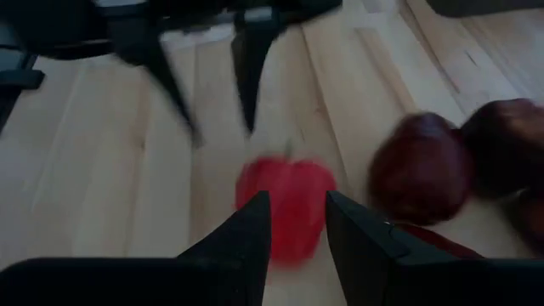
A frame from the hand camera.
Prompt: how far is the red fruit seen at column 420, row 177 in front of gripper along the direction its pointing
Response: 7.6 cm

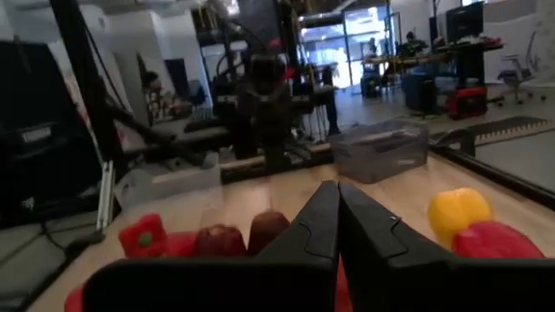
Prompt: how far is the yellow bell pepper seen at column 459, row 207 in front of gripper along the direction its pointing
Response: 22.3 cm

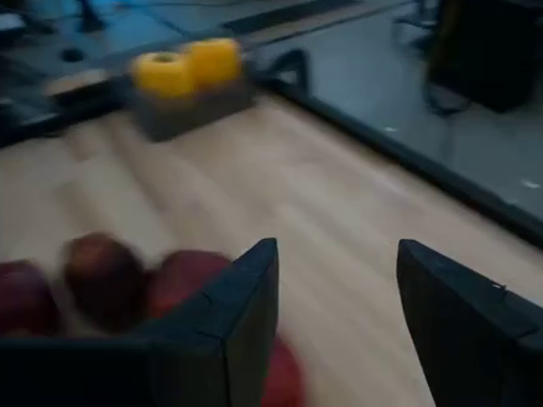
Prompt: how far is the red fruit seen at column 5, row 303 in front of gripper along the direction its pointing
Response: 12.6 cm

